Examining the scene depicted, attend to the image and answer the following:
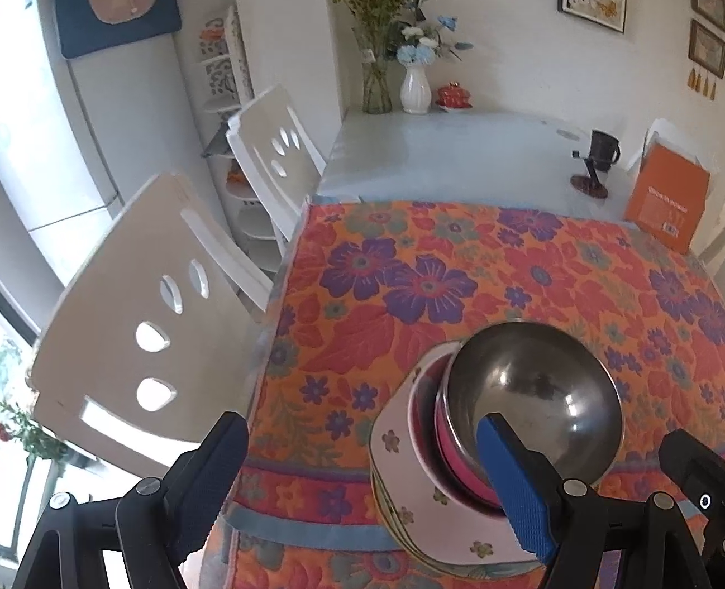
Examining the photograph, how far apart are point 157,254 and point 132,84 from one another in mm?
697

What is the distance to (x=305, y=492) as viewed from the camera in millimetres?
225

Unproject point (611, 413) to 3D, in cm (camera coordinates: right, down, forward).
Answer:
(14.0, 6.3, 14.6)

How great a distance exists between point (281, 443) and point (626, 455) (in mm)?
307

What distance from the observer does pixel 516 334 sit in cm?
18.4

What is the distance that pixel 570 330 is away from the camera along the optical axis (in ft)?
1.025

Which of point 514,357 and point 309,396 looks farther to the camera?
point 309,396

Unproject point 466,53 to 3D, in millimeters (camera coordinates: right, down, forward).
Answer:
(296, -702, 776)

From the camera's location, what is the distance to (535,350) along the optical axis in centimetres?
18.1

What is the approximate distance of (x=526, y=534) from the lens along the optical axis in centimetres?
6.2

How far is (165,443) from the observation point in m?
0.272

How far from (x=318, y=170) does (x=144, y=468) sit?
28.13 inches

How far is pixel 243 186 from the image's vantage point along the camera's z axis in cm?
103.4

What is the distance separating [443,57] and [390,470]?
1016 millimetres

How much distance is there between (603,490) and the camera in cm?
19.6

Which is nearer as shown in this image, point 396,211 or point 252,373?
point 252,373

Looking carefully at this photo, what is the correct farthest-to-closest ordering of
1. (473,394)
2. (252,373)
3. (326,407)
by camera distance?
(252,373), (326,407), (473,394)

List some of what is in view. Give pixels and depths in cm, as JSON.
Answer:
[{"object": "pink bowl", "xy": [446, 454], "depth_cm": 14.9}]
